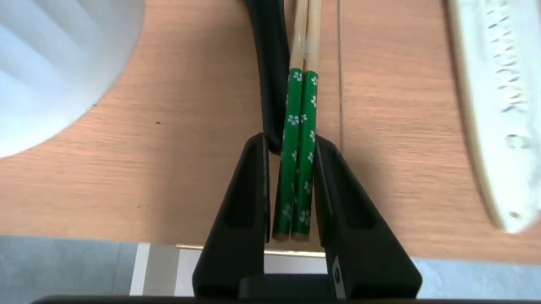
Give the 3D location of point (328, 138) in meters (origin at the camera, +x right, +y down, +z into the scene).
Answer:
(0.032, -0.007, 0.149)

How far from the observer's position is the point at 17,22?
101mm

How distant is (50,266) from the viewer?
828mm

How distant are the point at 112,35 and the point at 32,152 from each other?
0.076 meters

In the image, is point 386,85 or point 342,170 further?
point 386,85

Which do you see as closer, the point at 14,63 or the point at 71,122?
the point at 14,63

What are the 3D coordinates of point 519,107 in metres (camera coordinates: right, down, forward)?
(0.130, -0.023, 0.143)

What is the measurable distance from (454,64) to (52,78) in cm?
20.5

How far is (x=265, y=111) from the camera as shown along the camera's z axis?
141 millimetres

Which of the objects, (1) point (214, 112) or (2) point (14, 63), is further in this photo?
(1) point (214, 112)

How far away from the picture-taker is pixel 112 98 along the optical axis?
6.06 inches

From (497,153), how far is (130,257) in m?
0.915

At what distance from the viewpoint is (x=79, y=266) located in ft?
2.698

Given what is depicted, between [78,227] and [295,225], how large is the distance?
10.9cm

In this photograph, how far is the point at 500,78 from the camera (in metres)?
0.147

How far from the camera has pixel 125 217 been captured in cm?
13.8

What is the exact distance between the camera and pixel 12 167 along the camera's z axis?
0.143 metres

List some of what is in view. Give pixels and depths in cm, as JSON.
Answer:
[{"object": "white ribbed holder", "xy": [60, 58], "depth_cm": 11.9}, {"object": "black-handled utensil", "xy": [269, 76], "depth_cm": 14.3}, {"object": "white utensil", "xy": [494, 110], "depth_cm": 14.5}]
